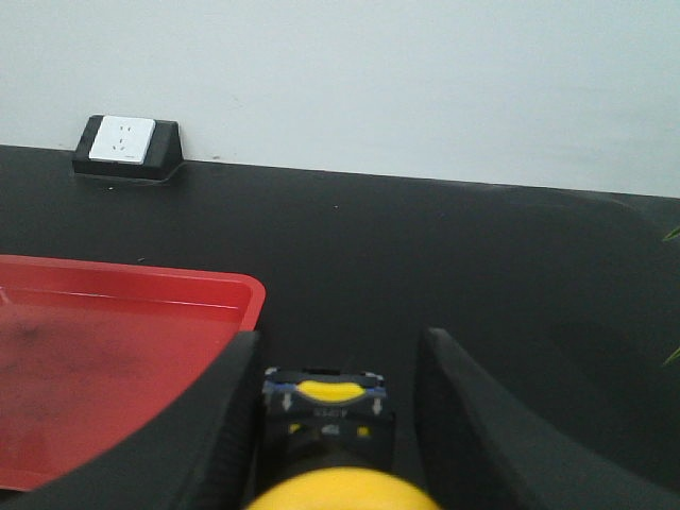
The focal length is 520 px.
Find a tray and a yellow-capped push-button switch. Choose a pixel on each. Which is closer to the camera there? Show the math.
Tray: pixel (104, 342), depth ≈ 52.1 cm
Yellow-capped push-button switch: pixel (326, 392), depth ≈ 10.6 cm
Depths: 10.6 < 52.1
Closer to the camera: yellow-capped push-button switch
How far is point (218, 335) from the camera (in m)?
0.537
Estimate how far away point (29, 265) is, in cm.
58.0
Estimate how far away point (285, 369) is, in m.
0.503
